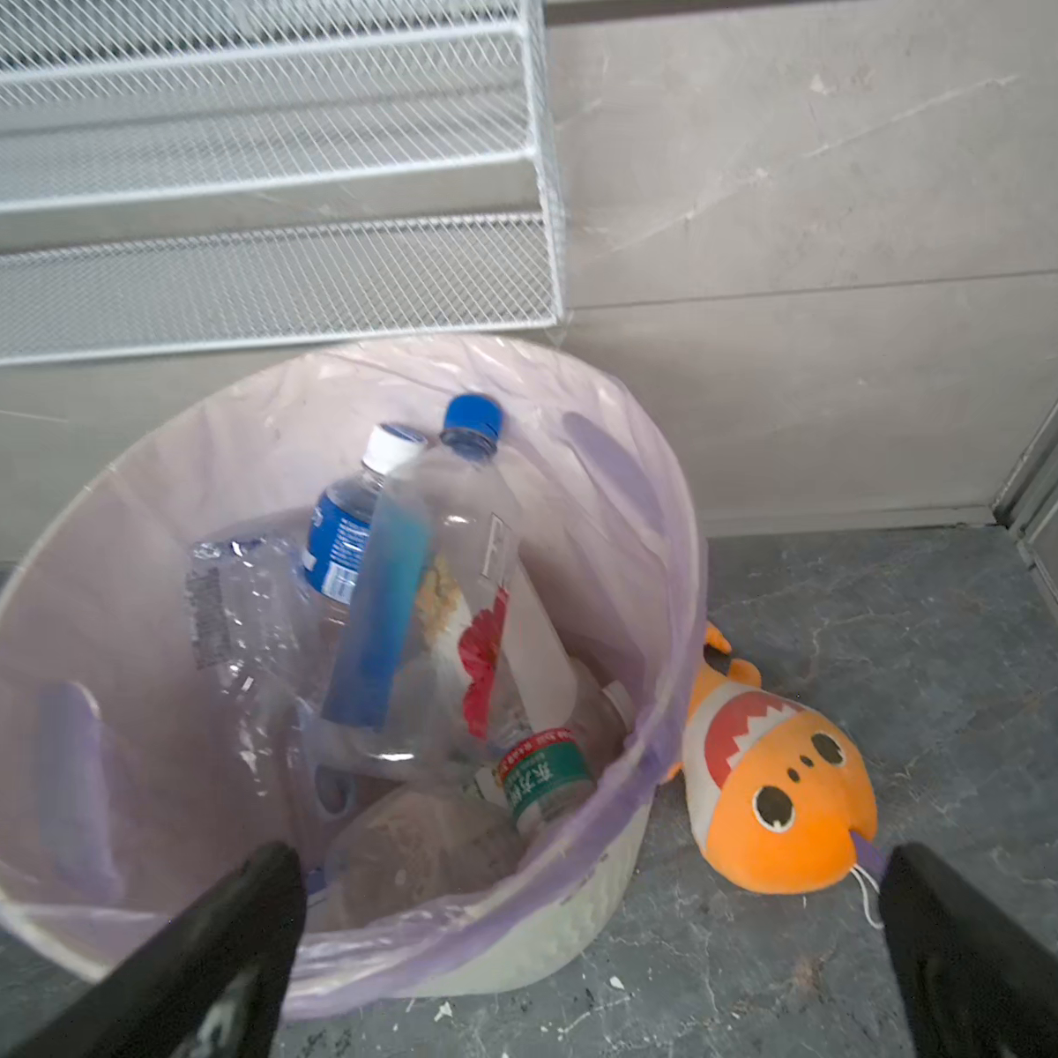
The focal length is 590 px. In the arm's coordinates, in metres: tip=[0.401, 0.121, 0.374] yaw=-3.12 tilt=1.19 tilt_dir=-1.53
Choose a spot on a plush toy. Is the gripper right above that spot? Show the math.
Plush toy: at (783, 797)
Where the gripper would land: (623, 1029)
Error right in the image ≈ 0.099 m
Error up in the image ≈ 0.093 m
Image right, in the arm's axes = (cos(yaw), sin(yaw)) = (cos(-3.12), sin(-3.12)) = (-1.000, -0.022)
Image up, in the arm's axes = (-sin(yaw), cos(yaw)) = (0.022, -1.000)
Move = error right * image right + error up * image up = 0.099 * (-1.000, -0.022) + 0.093 * (0.022, -1.000) = (-0.097, -0.095) m
Target = tip + move = (0.401, 0.121) + (-0.097, -0.095) = (0.304, 0.026) m
Length of the move = sqrt((-0.097)^2 + (-0.095)^2) = 0.136 m
Lined up (within 0.02 m)? 0.136 >= 0.02, so no
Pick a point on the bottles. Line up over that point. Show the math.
Bottles: at (428, 595)
Where the gripper would land: (623, 1029)
Error right in the image ≈ -0.094 m
Error up in the image ≈ 0.160 m
Image right, in the arm's axes = (cos(yaw), sin(yaw)) = (cos(-3.12), sin(-3.12)) = (-1.000, -0.022)
Image up, in the arm's axes = (-sin(yaw), cos(yaw)) = (0.022, -1.000)
Move = error right * image right + error up * image up = -0.094 * (-1.000, -0.022) + 0.160 * (0.022, -1.000) = (0.098, -0.158) m
Target = tip + move = (0.401, 0.121) + (0.098, -0.158) = (0.499, -0.037) m
Length of the move = sqrt(0.098^2 + (-0.158)^2) = 0.186 m
Lined up already (within 0.02 m)? 0.186 >= 0.02, so no
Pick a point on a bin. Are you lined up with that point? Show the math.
Bin: at (136, 641)
Where the gripper would land: (623, 1029)
Error right in the image ≈ -0.210 m
Error up in the image ≈ 0.120 m
Image right, in the arm's axes = (cos(yaw), sin(yaw)) = (cos(-3.12), sin(-3.12)) = (-1.000, -0.022)
Image up, in the arm's axes = (-sin(yaw), cos(yaw)) = (0.022, -1.000)
Move = error right * image right + error up * image up = -0.210 * (-1.000, -0.022) + 0.120 * (0.022, -1.000) = (0.213, -0.115) m
Target = tip + move = (0.401, 0.121) + (0.213, -0.115) = (0.614, 0.006) m
Length of the move = sqrt(0.213^2 + (-0.115)^2) = 0.242 m
Lined up (within 0.02 m)? 0.242 >= 0.02, so no
